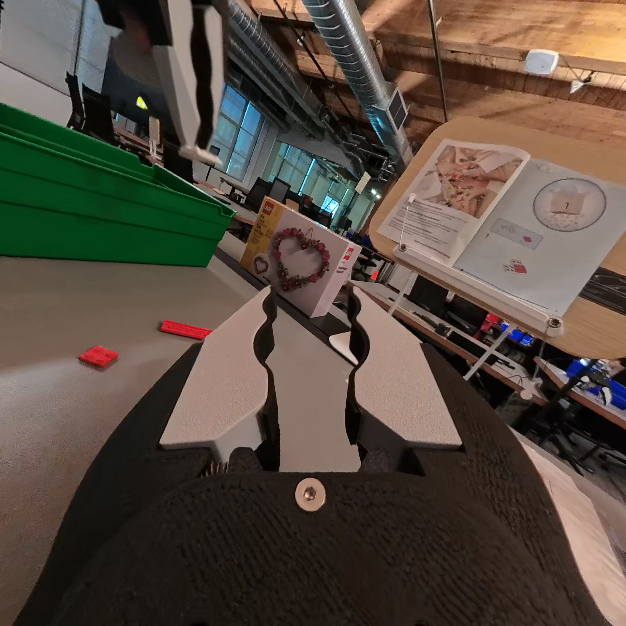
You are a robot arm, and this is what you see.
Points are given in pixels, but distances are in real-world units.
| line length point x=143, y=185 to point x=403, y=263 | 0.34 m |
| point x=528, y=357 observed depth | 2.46 m |
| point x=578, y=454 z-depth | 2.83 m |
